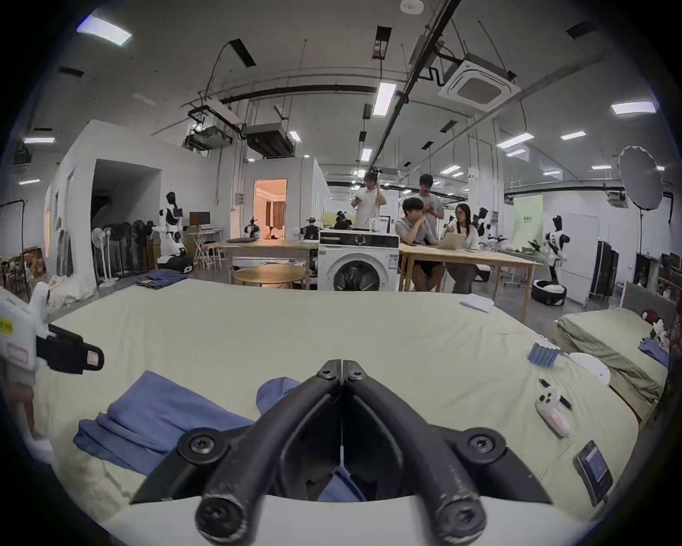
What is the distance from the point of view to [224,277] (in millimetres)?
3140

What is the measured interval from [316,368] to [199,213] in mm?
5725

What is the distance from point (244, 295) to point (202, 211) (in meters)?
5.594

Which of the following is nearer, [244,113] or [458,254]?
[458,254]

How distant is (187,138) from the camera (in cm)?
362.5

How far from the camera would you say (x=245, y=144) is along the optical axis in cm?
517.3

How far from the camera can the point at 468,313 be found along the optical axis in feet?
2.391

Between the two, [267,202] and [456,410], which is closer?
[456,410]

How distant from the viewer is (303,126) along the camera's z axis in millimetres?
6657

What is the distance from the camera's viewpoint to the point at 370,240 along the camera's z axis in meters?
1.392

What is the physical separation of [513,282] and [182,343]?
4.970 m

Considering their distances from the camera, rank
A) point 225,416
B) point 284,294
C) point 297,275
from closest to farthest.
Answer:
point 225,416
point 284,294
point 297,275

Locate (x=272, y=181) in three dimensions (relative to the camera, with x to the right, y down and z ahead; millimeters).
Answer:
(-2199, -2972, 5864)

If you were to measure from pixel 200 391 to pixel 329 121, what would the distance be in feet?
28.114

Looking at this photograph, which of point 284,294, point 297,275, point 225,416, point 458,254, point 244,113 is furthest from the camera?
point 244,113

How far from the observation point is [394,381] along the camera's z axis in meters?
0.380

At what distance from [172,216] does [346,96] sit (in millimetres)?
5894

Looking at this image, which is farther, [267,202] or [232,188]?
[267,202]

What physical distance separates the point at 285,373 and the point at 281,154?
6530 millimetres

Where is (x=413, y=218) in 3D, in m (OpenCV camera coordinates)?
(0.798, -0.599, 2.070)

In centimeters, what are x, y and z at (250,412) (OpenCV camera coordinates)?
(-15.6, 24.1, 27.2)

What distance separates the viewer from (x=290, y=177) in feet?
18.874

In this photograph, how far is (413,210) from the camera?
2.036m
